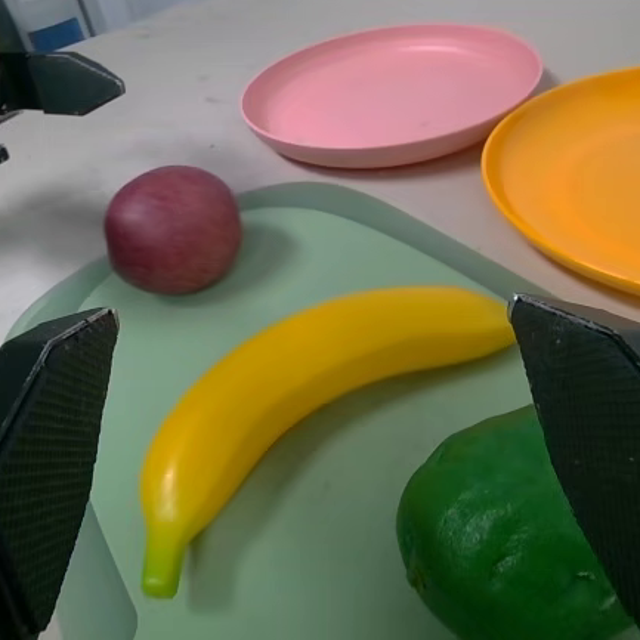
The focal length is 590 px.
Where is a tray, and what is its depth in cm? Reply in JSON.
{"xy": [299, 559], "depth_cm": 17.3}
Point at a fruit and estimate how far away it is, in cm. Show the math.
Pixel: (353, 340)
Opposite edges: (145, 516), (450, 288)
Size in the image = √((450 - 145)² + (516 - 288)²) = 381 px
Physical size ≈ 12.8 cm
Distance from the camera = focal length · physical size / size in the image = 590 · 12.8 / 381 = 19.8 cm
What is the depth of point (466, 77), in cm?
38.0
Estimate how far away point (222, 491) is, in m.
0.179
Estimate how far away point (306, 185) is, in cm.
32.9
